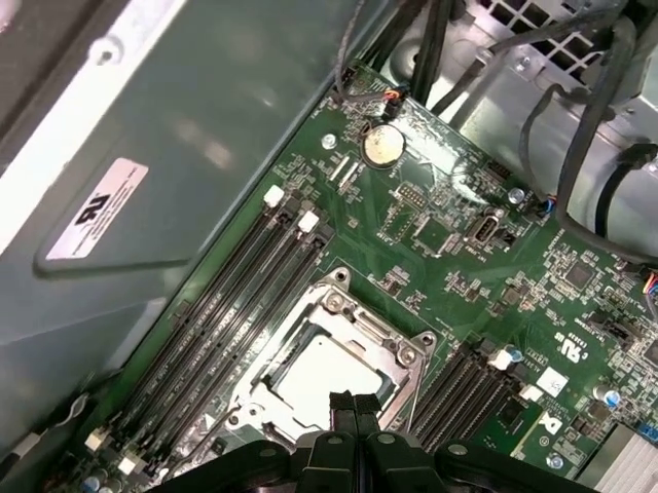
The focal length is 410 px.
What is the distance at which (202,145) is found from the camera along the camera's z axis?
0.129 meters

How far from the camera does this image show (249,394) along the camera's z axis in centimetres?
21.0

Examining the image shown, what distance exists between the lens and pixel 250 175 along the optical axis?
19.9 centimetres

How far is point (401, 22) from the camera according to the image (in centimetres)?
22.4

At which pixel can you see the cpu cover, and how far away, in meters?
(401, 350), 0.206 meters

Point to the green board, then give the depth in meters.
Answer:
(463, 258), 0.211 meters

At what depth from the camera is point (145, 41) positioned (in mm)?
63

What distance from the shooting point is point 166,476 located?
207mm

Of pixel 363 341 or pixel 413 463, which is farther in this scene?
pixel 363 341

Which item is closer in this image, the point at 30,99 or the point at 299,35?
the point at 30,99

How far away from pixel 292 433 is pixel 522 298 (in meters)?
0.138

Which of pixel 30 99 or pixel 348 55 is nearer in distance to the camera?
pixel 30 99

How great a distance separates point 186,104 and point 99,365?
151mm

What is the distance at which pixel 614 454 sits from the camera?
204 mm

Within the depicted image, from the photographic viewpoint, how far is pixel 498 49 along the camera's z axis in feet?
0.720

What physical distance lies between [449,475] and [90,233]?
0.112 m

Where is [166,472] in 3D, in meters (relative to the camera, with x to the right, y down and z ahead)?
(-0.083, 0.113, 0.206)

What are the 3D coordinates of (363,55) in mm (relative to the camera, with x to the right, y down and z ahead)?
(19, -109, 224)

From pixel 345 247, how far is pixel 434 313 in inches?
2.27
